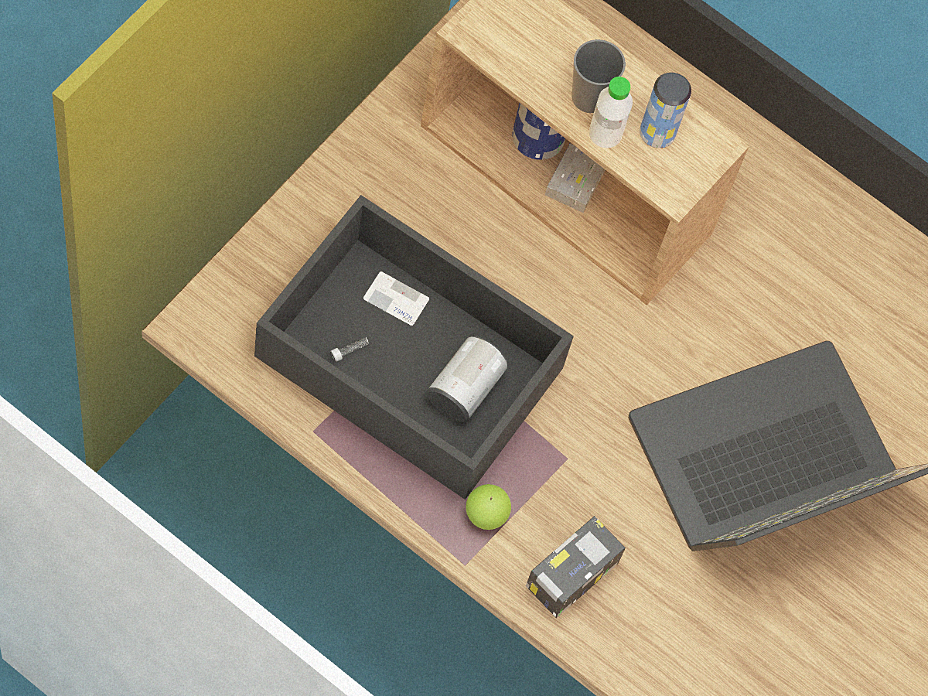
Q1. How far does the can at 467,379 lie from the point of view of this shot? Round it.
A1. 3.8 m.

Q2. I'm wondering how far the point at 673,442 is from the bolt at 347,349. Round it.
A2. 0.5 m.

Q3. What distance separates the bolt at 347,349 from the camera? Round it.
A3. 3.9 m.

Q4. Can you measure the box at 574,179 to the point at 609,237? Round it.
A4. 0.1 m.

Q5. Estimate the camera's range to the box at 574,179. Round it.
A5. 4.0 m.

